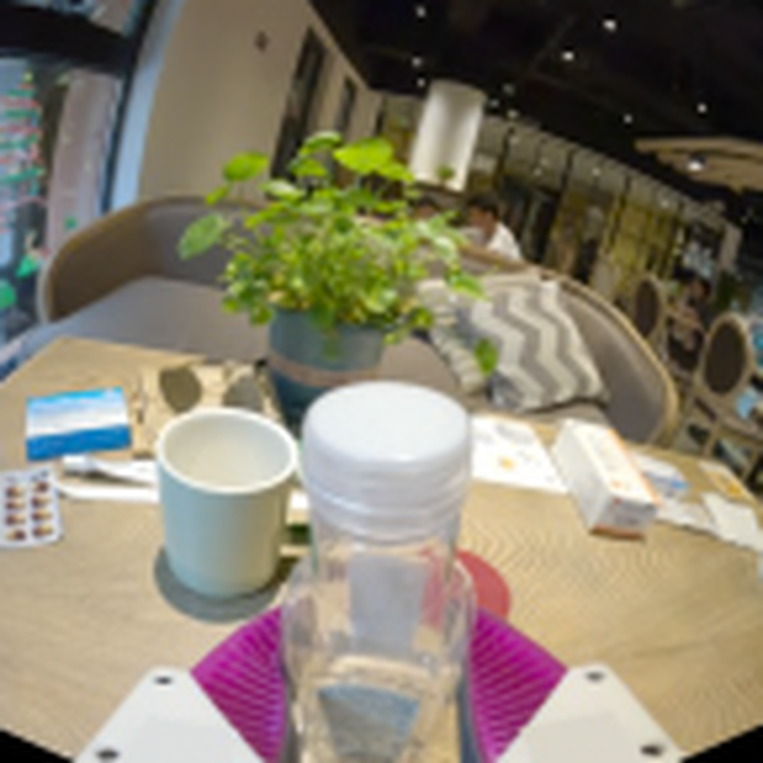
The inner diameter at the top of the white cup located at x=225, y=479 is 79 millimeters.
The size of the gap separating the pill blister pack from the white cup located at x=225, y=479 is 91 millimeters.
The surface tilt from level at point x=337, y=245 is 45°.
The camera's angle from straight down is 66°.
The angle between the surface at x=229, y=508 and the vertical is 2°.
